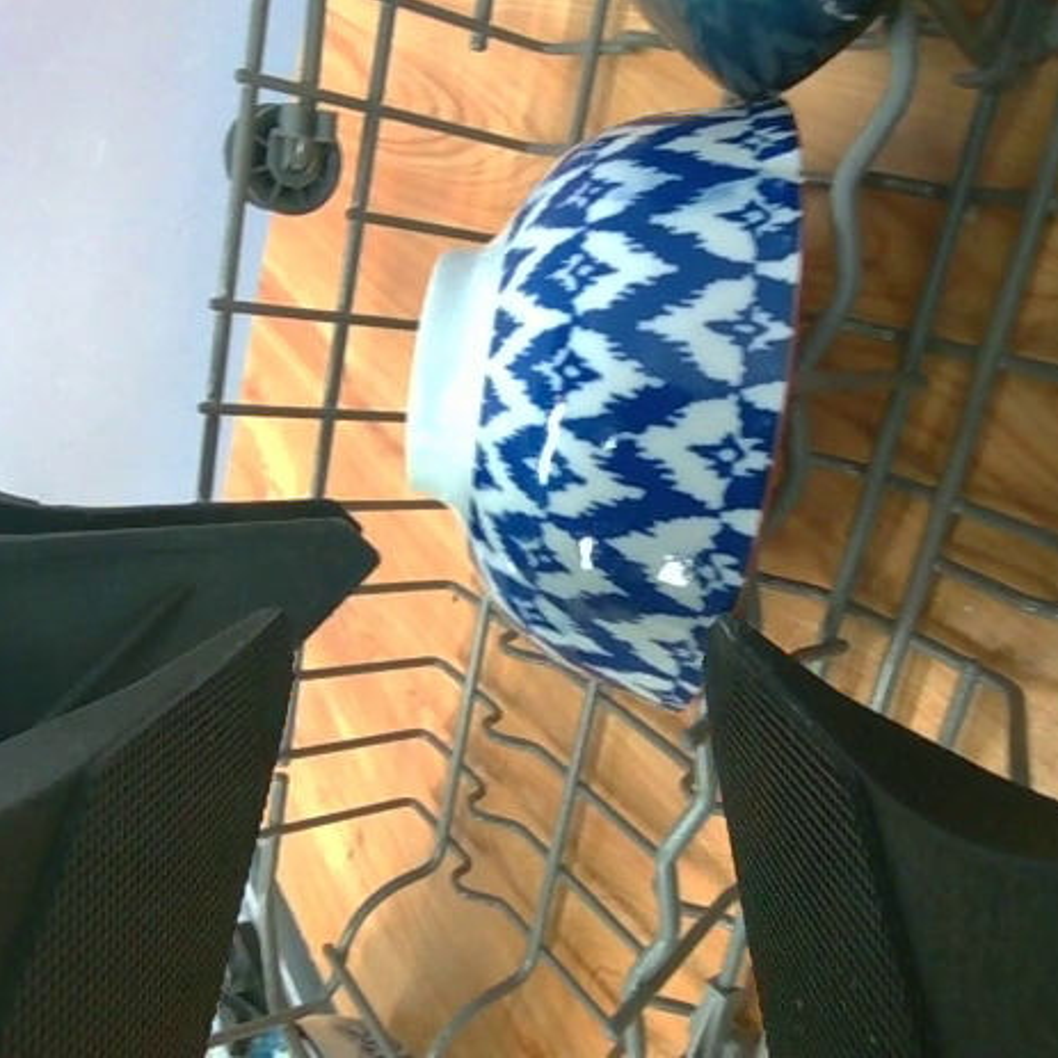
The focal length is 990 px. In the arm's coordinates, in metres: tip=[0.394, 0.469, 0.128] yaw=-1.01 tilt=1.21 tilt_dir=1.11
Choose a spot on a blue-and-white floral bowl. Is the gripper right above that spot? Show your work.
Blue-and-white floral bowl: at (602, 366)
Where the gripper would land: (555, 630)
Gap right in the picture ≈ 0.019 m
Gap up in the picture ≈ 0.039 m
Picture right, in the arm's axes = (cos(yaw), sin(yaw)) = (cos(-1.01), sin(-1.01)) = (0.532, -0.847)
Picture up, in the arm's axes = (-sin(yaw), cos(yaw)) = (0.847, 0.532)
Move = gap right · picture right + gap up · picture up = 0.019 · (0.532, -0.847) + 0.039 · (0.847, 0.532) = (0.043, 0.005) m
Goal = tip + move = (0.394, 0.469) + (0.043, 0.005) = (0.437, 0.474) m
Length of the move = √(0.043² + 0.005²) = 0.043 m
Lined up (within 0.02 m)? 0.043 ≥ 0.02, so no
